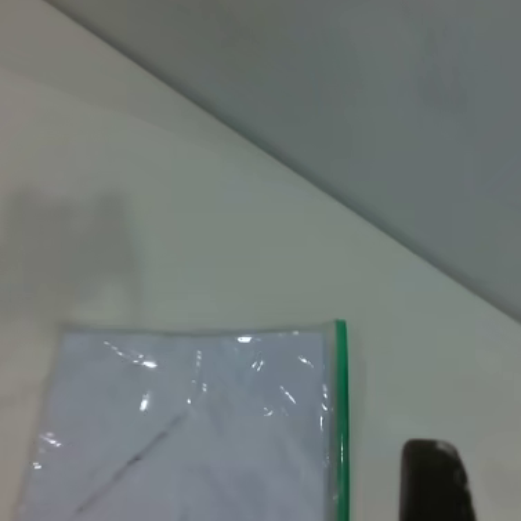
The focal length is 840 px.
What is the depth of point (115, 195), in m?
0.780
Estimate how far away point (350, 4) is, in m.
0.622
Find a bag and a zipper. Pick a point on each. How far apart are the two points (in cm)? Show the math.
Bag: pixel (190, 470), depth ≈ 62.3 cm
Zipper: pixel (340, 455), depth ≈ 64.1 cm
Offset across the image ≈ 11.3 cm
Depth offset = 64.1 - 62.3 = 1.8 cm
Distance = sqrt(offset across the image^2 + depth offset^2) = sqrt(11.3^2 + 1.8^2) = 11.4 cm
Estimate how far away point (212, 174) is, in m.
0.807
